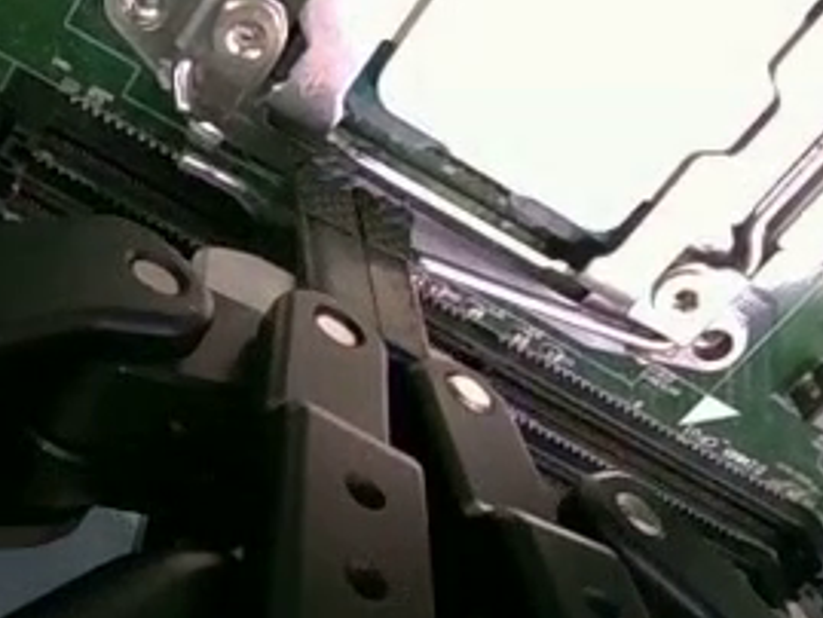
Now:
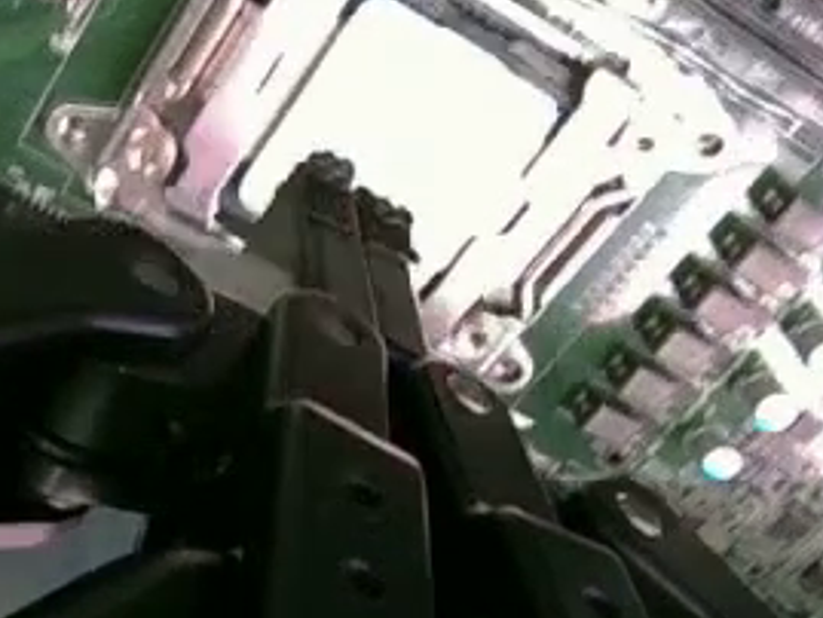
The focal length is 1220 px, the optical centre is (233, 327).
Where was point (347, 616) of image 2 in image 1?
on the gripper
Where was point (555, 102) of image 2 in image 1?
out of view
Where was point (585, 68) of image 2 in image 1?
out of view
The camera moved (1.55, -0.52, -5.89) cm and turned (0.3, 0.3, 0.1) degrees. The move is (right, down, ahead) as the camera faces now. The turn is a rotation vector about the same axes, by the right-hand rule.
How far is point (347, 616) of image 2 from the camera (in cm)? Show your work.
Same point in image 1: it moves with the camera, so can't triangulate
Depth by eye ~ 7.8 cm
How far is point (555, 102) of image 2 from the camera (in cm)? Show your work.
Same point in image 1: out of view, so can't triangulate
Depth by eye ~ 19.7 cm
